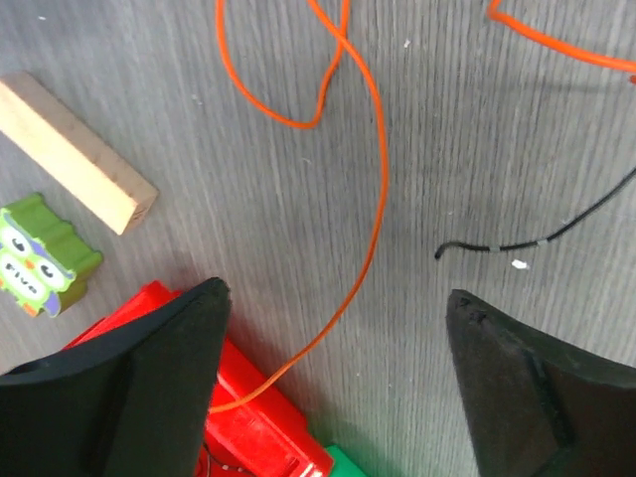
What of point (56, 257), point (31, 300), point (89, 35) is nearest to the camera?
point (89, 35)

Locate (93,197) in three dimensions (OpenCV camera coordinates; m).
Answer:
(-0.098, -0.018, 0.193)

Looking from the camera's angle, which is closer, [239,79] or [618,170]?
[618,170]

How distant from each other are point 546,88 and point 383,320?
0.108 meters

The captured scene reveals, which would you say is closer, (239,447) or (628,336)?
(628,336)

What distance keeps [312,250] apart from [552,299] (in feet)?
0.303

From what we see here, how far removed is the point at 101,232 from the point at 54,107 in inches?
2.58

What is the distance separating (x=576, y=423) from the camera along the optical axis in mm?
60

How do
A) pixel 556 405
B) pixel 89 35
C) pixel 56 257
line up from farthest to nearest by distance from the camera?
pixel 56 257
pixel 89 35
pixel 556 405

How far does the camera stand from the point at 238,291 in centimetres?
21.0

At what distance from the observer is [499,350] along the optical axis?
0.293ft

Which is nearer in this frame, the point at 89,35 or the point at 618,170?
the point at 618,170

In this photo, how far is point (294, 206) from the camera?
0.171 metres

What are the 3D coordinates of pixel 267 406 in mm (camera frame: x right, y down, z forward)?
(-22, 76, 195)

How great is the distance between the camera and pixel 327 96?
0.144 metres

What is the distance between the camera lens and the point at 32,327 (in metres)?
0.313

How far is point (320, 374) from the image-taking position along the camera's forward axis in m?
0.216

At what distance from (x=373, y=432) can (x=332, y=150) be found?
0.503 ft

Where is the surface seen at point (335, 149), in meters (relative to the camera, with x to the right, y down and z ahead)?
(0.006, -0.031, 0.152)

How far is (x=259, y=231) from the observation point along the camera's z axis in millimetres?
185

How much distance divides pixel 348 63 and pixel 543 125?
0.062 meters

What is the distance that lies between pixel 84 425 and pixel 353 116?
0.113 metres

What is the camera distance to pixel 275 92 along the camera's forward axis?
15.0 cm
